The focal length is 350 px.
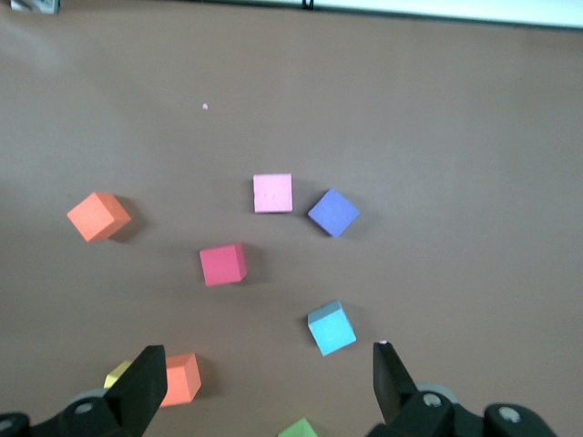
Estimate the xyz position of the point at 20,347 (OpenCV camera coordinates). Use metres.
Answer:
(-0.518, 0.242, 0.662)

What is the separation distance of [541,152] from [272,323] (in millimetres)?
556

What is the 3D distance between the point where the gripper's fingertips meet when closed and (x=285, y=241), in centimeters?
46.7

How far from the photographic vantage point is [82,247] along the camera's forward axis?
65.0cm

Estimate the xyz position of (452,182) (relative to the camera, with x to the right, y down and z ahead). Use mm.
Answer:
(276, -65, 612)

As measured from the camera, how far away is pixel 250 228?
63.3cm

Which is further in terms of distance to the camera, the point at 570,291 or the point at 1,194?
the point at 1,194

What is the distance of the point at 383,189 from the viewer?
618 mm

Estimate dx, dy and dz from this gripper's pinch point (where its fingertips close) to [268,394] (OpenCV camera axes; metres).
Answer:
(-0.035, 0.260, 0.477)

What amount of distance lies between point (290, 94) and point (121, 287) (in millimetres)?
467

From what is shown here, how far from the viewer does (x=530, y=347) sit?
612mm

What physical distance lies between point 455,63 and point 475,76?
4.1 centimetres

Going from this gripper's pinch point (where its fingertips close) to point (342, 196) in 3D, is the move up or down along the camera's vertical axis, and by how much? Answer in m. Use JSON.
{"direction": "up", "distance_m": 0.098}

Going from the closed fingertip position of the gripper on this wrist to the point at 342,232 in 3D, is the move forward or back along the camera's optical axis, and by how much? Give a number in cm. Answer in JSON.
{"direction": "forward", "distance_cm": 40.5}

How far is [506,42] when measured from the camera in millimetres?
599

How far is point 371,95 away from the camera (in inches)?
24.18

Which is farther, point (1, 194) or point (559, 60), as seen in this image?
point (1, 194)

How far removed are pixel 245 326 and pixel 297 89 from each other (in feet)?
1.423

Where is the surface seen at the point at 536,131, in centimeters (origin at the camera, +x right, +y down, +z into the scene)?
(41.9, -15.2, 60.1)

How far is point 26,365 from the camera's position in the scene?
66.3cm

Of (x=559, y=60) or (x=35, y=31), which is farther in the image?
(x=35, y=31)

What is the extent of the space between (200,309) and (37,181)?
0.388 m

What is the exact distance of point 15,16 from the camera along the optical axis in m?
0.643

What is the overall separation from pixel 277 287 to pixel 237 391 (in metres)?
0.209

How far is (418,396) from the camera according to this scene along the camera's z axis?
4.22 inches
